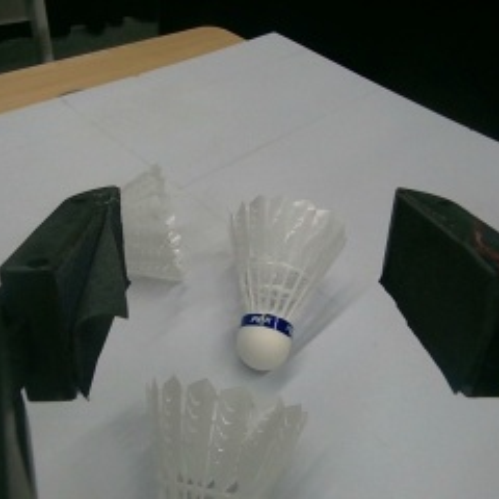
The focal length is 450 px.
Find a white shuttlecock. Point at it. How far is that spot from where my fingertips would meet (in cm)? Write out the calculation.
Where the fingertips would meet: at (253, 230), depth ≈ 10.8 cm
White shuttlecock: at (290, 233), depth ≈ 21.9 cm
Forward = object depth - fingertip depth = 21.9 - 10.8 = 11.1 cm
Right of the fingertips ≈ 2.3 cm
Down from the fingertips ≈ -0.3 cm
Distance = √(forward² + right² + down²) = √(11.1² + 2.3² + (-0.3)²) = 11.3 cm
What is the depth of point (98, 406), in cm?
19.7
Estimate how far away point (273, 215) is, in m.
0.221
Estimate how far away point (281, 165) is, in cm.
34.7
